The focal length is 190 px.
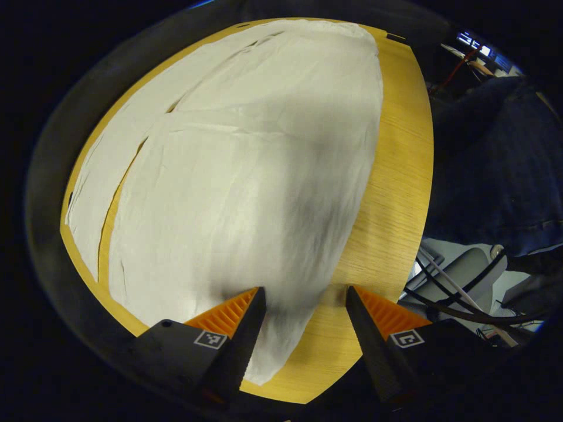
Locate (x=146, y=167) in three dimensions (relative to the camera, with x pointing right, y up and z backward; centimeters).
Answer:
(-15.2, 5.4, -16.5)

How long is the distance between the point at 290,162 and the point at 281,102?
79mm

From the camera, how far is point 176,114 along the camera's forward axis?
0.565 feet

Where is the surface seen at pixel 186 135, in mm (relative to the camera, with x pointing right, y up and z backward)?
(-103, 89, -166)

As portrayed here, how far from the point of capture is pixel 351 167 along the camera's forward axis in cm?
14.0

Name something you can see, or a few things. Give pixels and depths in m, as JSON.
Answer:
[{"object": "wooden table", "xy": [399, 176], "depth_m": 0.134}]

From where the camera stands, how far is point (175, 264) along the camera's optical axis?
14.6 cm

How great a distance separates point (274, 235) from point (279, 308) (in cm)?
6.9

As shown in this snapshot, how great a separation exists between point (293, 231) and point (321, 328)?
100 millimetres

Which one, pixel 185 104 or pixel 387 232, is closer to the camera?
pixel 387 232

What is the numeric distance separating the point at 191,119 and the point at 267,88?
0.297 feet

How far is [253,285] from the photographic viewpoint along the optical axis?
138 millimetres

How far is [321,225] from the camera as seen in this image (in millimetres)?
138

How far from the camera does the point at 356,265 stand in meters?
0.131

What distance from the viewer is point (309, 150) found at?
5.74 inches

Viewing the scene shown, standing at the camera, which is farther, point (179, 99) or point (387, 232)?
point (179, 99)

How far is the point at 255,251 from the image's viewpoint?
0.141 metres
